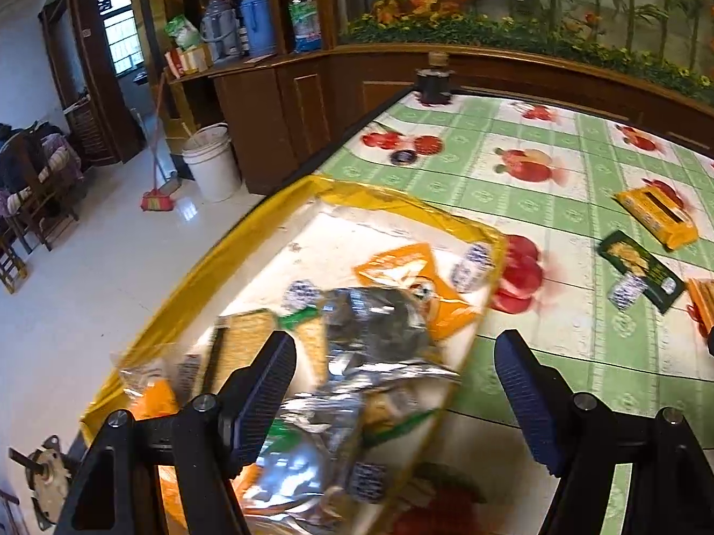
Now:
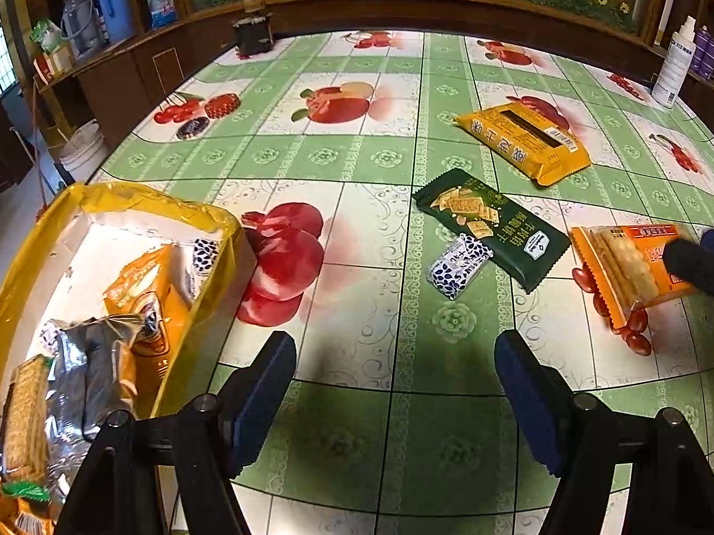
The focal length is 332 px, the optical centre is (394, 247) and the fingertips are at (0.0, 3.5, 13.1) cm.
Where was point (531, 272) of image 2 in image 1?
[665, 301]
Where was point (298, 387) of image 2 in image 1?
[537, 354]
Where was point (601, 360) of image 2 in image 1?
[701, 365]
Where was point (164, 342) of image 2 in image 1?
[429, 313]
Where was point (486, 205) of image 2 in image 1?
[640, 257]
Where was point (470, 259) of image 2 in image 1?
[633, 289]
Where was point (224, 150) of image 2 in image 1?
[445, 184]
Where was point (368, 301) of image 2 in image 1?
[574, 306]
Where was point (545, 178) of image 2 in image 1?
[672, 244]
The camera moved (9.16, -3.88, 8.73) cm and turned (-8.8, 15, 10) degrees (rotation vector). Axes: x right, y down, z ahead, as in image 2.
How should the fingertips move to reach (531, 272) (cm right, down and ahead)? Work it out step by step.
In image 1: (665, 301)
Lens distortion: large, but it has little effect on this depth
Corrected for the turn = (665, 301) rotated by (8.8, -15, -10) degrees = (543, 212)
Shift in y = 212 - 272 = -60 px
Pixels from centre = 212 - 247 = -35 px
Depth = (focal length * move down - pixels from centre * move ahead) / shift = (332 * (-3.88) - (-35) * 8.73) / (-60) = (-1288.16 - (-305.55)) / (-60) = -982.61 / (-60) = 16.4 cm
Right of the camera ~ 7.2 cm
Down from the camera ~ 1.3 cm
Offset = (right, down, depth) - fingertips = (7.2, 1.3, 16.4) - (0.0, 3.5, 13.1) = (7.2, -2.2, 3.3) cm
If I closed now, would that point be between the fingertips? no
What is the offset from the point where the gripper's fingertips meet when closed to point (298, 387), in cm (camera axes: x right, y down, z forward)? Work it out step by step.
In image 1: (537, 354)
Lens distortion: too large to triangulate
Estimated depth ~ 14.0 cm
Right of the camera ~ -4.4 cm
Down from the camera ~ 6.5 cm
Offset = (right, down, depth) - fingertips = (-4.4, 6.5, 14.0) - (0.0, 3.5, 13.1) = (-4.4, 3.0, 0.9) cm
If I closed now, would that point be between the fingertips? no
